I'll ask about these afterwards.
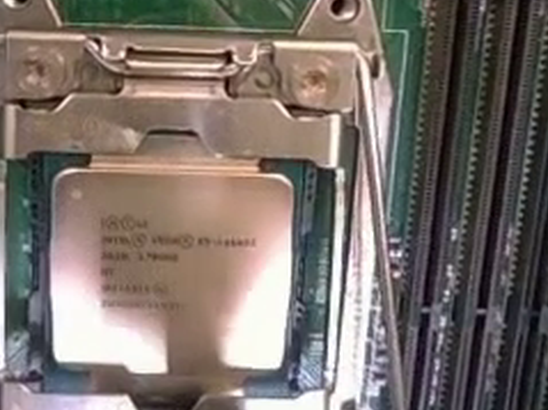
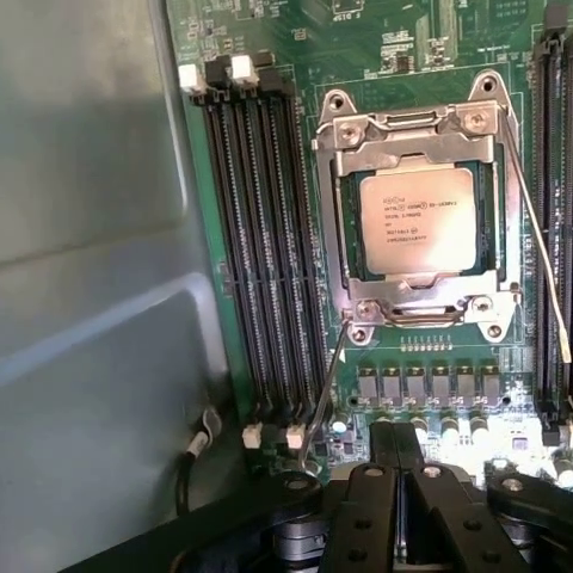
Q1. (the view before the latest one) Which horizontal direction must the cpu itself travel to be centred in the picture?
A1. Right

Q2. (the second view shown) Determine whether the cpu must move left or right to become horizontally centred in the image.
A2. Left

